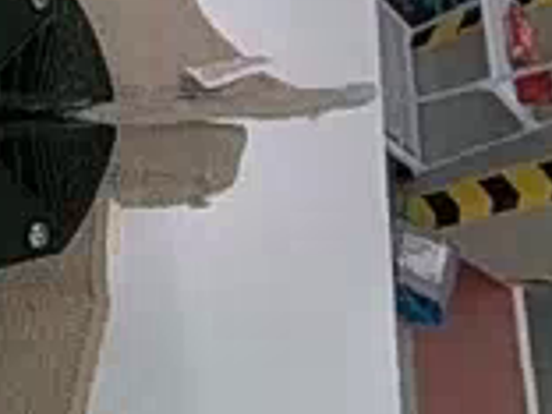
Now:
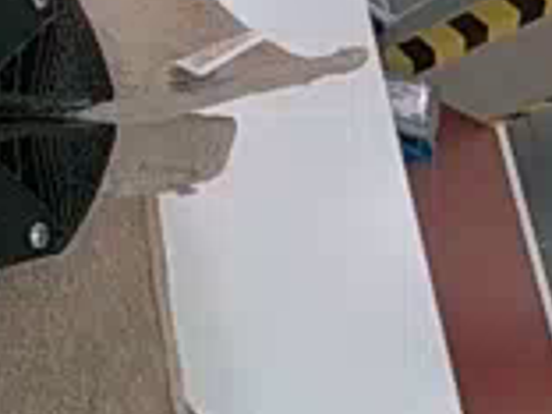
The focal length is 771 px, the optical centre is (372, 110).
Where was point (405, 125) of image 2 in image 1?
[416, 283]
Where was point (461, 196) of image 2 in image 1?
[467, 362]
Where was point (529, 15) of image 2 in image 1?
out of view
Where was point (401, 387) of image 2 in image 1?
out of view
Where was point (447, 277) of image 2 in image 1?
out of view
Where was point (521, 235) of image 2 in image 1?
[524, 410]
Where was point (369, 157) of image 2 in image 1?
out of view
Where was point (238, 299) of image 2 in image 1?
out of view
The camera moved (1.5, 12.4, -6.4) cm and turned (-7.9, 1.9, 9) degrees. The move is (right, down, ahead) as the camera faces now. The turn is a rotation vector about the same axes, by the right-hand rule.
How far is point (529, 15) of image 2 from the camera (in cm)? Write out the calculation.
In image 1: out of view, so can't triangulate
Depth ≈ 229.1 cm
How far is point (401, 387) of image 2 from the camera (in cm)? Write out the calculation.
In image 1: out of view, so can't triangulate
Depth ≈ 43.2 cm
